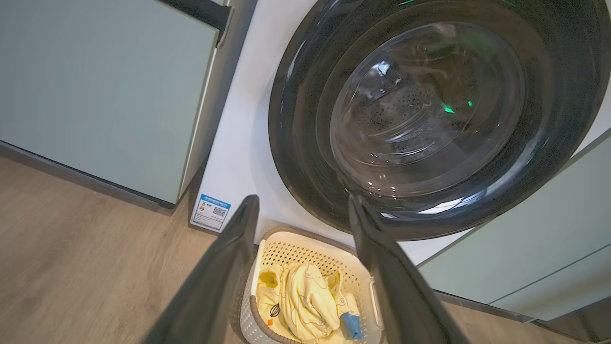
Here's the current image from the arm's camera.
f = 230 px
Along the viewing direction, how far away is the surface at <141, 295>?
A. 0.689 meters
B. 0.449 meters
B
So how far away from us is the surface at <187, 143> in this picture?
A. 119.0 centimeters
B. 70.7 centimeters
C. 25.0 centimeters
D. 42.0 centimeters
D
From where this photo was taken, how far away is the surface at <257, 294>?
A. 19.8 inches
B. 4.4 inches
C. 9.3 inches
A
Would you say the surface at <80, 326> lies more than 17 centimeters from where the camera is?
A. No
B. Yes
B
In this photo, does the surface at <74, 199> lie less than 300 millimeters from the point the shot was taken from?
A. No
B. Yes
A
